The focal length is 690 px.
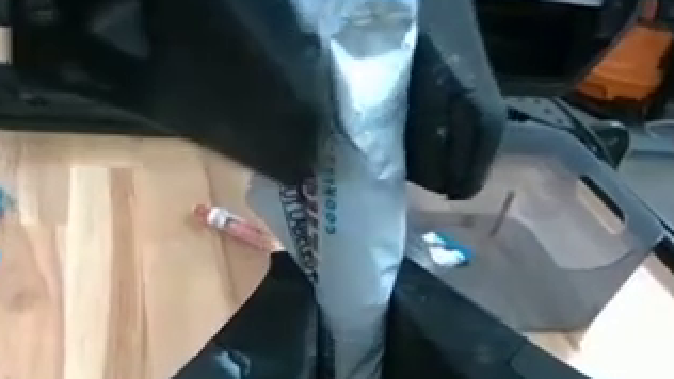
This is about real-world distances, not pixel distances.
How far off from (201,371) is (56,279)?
35.7 centimetres

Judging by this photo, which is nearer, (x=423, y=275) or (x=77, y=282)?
(x=423, y=275)

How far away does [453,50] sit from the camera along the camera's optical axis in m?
0.084

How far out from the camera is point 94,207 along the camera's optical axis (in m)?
0.452

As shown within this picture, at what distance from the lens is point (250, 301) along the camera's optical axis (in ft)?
0.282

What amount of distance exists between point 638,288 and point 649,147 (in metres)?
2.547

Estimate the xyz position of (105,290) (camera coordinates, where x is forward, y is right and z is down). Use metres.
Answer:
(0.395, -0.133, 0.058)

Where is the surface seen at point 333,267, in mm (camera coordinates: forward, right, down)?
(89, -1, 10)

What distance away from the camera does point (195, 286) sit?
16.38 inches

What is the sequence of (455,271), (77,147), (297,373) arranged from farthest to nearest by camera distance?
(77,147)
(455,271)
(297,373)

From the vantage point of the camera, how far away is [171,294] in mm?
404

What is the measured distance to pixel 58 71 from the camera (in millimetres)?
120

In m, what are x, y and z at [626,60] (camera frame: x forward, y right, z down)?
(2.904, 1.178, -0.529)

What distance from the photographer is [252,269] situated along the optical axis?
1.446ft

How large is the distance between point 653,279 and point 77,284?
0.413m

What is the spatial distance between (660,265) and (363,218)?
537mm

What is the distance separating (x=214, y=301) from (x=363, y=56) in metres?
0.345

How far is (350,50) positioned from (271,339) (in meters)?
0.035

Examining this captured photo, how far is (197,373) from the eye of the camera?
0.220 feet

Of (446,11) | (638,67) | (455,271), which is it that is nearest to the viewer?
(446,11)

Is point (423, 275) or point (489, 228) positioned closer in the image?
point (423, 275)

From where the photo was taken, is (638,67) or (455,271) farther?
(638,67)

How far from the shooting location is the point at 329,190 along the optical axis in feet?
0.277
